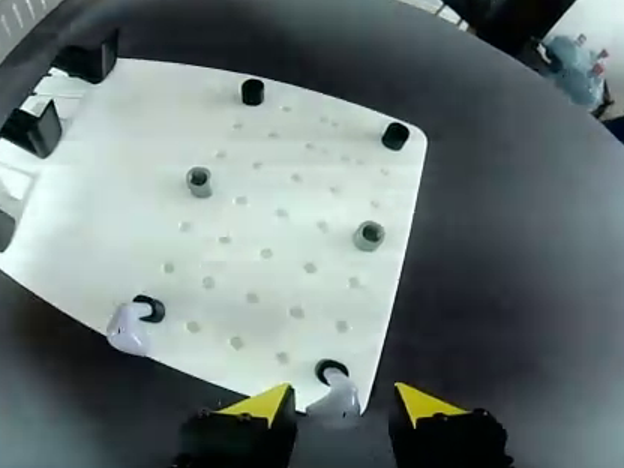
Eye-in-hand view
[request] Has the point at [527, 398] got more than 3 in of space between it and the camera? Format: JSON
[reply] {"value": true}
[request] Out of the point at [437, 47] and the point at [483, 353], which is closer in? Format: JSON
[reply] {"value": "point at [483, 353]"}
[request] Tell me the distance from the camera to the point at [578, 380]. (in inches) Format: JSON
[reply] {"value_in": 5.3}
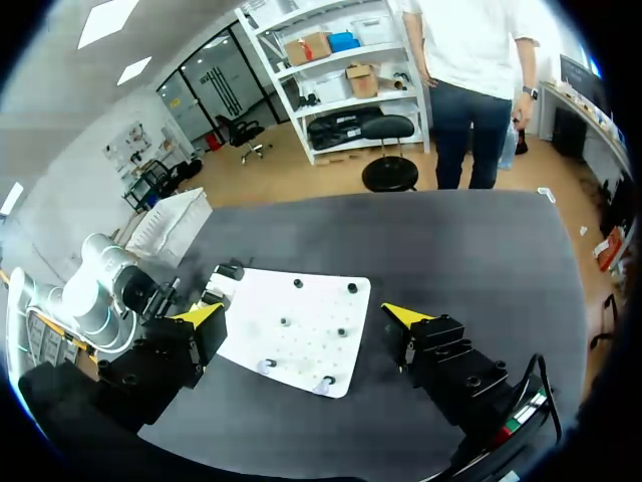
[request] Has the point at [188, 92] got more than 300 in of space between it and the camera? Format: JSON
[reply] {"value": false}
[request] Out of the point at [261, 158] and the point at [411, 267], which is closer in? Format: JSON
[reply] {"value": "point at [411, 267]"}
[request] Tell me the distance from the camera to the point at [296, 141]. (in inches) Format: JSON
[reply] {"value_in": 107.9}
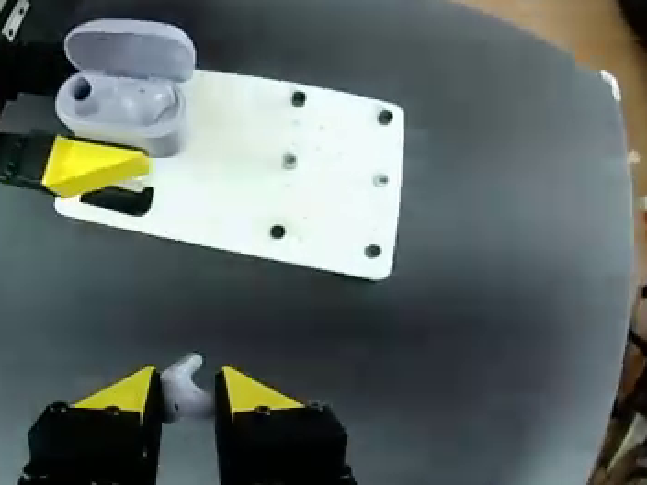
[request] Has the point at [504, 410] got more than 30 in of space between it and the camera? Format: JSON
[reply] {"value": false}
[request] Tell me the distance from the camera to the point at [67, 28]. (in inches) Format: JSON
[reply] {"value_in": 12.4}
